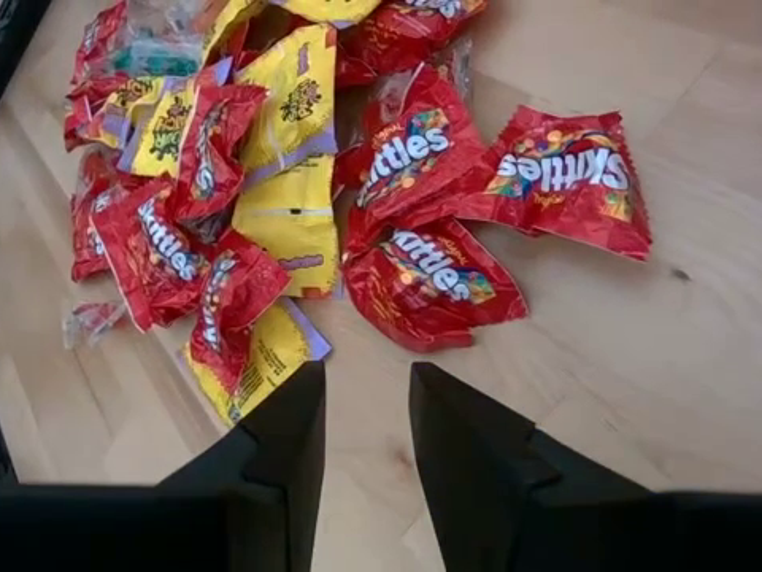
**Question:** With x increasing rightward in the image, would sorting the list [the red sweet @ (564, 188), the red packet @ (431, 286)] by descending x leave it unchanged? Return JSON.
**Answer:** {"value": "yes"}

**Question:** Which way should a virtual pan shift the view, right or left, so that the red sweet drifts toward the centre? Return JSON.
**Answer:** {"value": "right"}

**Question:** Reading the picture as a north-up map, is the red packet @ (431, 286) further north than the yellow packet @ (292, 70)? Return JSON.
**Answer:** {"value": "no"}

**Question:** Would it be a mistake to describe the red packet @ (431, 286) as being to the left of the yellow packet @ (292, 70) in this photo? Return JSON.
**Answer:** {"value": "yes"}

